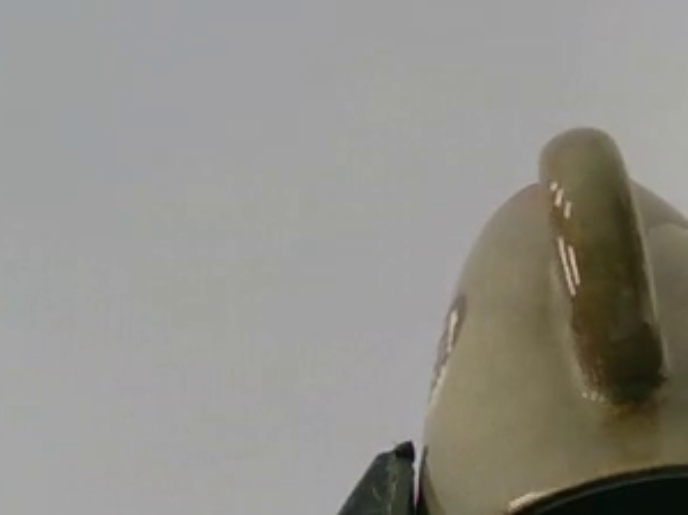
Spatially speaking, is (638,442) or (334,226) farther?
(334,226)

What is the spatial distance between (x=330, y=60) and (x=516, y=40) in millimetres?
119

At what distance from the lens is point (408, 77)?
58.9 centimetres

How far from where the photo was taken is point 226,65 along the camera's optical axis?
581 mm

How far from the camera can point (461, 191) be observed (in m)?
0.601

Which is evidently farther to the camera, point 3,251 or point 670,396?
point 3,251

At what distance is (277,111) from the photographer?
0.586 m

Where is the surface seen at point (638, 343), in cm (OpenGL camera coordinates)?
(3.3, -1.0, -9.9)

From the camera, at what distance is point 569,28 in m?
0.591

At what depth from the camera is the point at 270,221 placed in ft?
1.951

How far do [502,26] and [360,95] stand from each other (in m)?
0.101

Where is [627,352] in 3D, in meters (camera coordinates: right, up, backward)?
(0.032, -0.011, -0.099)

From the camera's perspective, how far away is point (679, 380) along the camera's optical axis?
10.5cm

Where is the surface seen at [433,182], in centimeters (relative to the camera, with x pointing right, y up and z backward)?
(6.0, 4.8, -59.9)

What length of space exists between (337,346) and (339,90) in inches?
6.41

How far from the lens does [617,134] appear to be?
60.3cm

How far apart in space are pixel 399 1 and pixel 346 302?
7.52 inches

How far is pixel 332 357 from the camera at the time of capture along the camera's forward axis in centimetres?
60.9

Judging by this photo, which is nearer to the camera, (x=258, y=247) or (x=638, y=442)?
(x=638, y=442)

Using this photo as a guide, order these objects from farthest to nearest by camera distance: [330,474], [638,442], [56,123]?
[330,474], [56,123], [638,442]

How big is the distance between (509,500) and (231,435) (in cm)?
52.5

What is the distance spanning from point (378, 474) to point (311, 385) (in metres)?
0.485

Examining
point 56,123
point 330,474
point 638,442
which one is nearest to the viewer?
point 638,442
